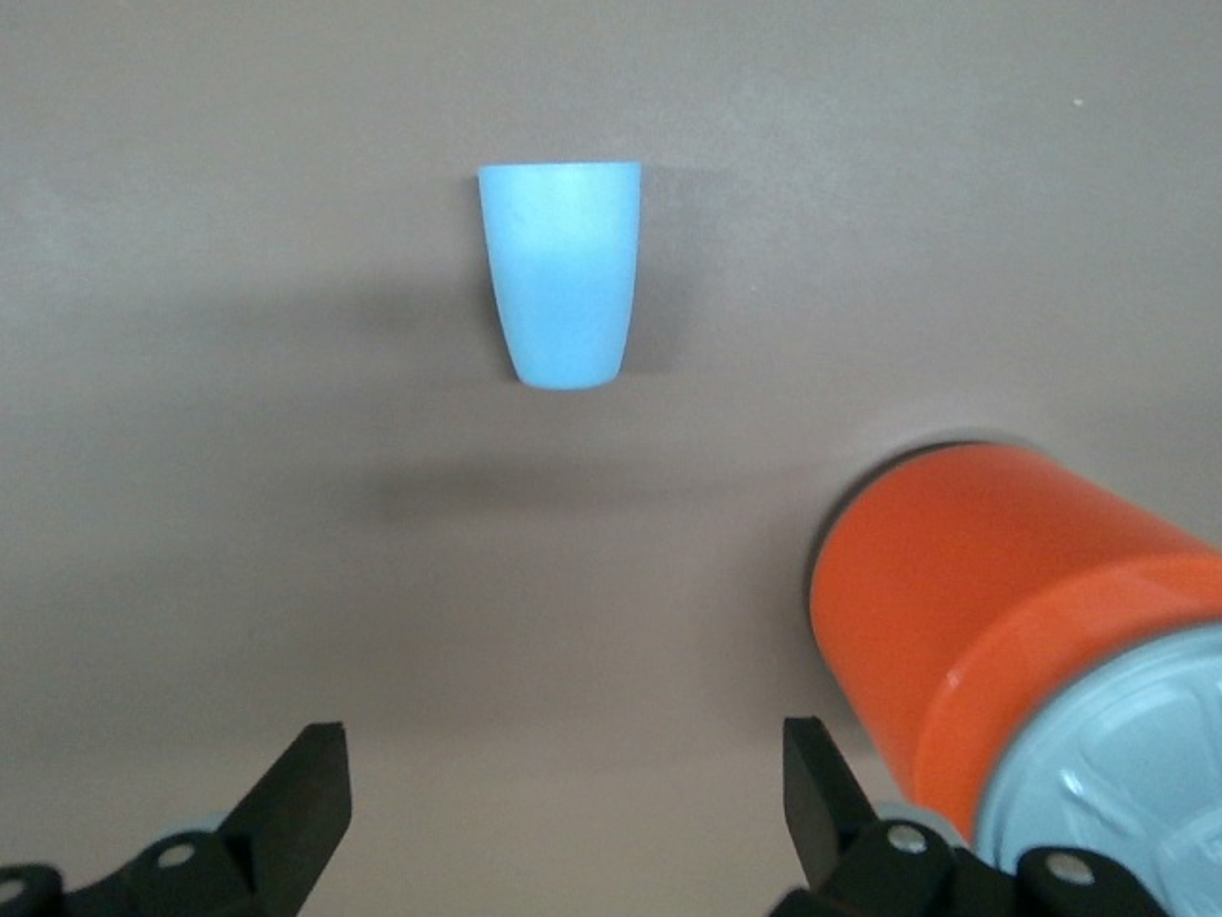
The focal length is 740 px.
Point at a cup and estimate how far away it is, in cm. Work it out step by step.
Location: (560, 272)
Opposite edges: (559, 165), (559, 388)
Size in pixels = 388 − 165 = 223 px
True size ≈ 10.5 cm
Distance = focal length × true size ÷ size in pixels = 740 × 10.5 ÷ 223 = 34.8 cm
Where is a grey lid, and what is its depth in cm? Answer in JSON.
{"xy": [1131, 768], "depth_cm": 25.4}
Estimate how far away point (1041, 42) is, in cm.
37.1
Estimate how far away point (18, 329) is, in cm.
40.7
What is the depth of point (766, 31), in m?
0.37
